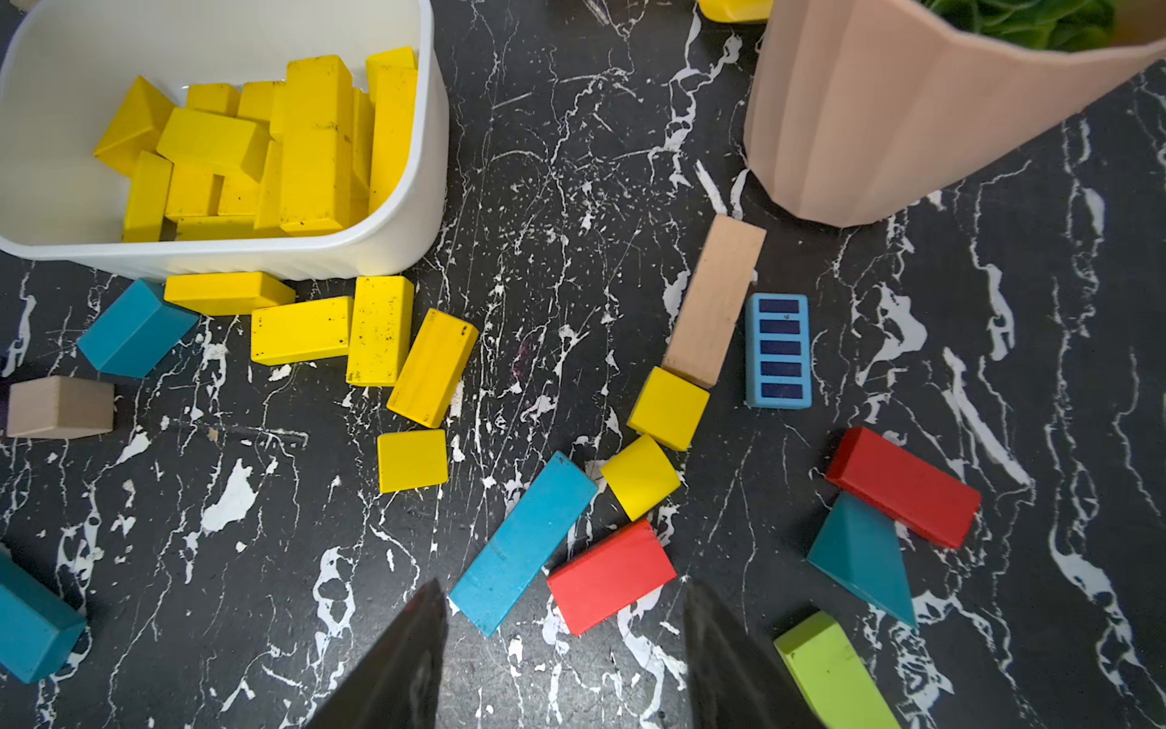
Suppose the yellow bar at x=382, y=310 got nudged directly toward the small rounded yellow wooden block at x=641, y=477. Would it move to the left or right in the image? Right
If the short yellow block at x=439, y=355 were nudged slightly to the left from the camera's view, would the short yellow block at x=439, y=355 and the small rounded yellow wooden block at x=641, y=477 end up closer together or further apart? Further apart
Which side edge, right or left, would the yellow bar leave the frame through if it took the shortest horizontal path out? Left
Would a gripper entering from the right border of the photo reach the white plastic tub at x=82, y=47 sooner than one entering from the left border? No
